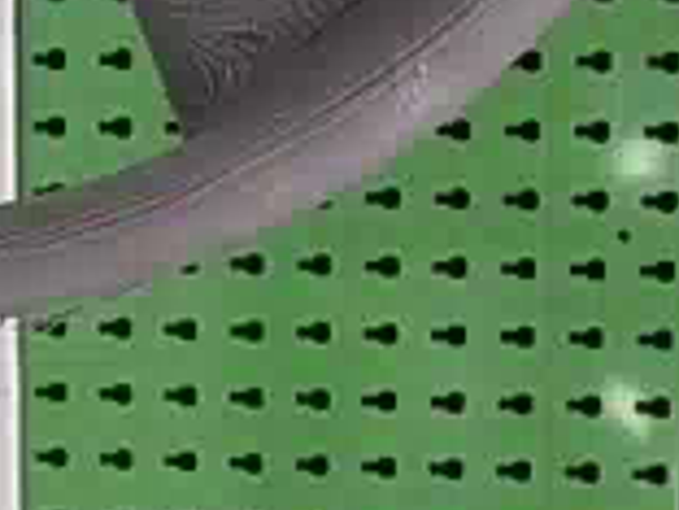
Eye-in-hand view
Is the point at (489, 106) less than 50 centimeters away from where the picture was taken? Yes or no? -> no
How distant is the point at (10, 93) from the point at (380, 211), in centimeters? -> approximately 28.5 centimeters
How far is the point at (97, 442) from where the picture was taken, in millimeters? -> approximately 709 millimeters
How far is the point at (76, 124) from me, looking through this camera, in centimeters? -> approximately 70.1 centimeters
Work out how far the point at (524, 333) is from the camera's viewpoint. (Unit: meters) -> approximately 0.692 meters
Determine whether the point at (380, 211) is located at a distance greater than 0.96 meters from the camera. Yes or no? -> no
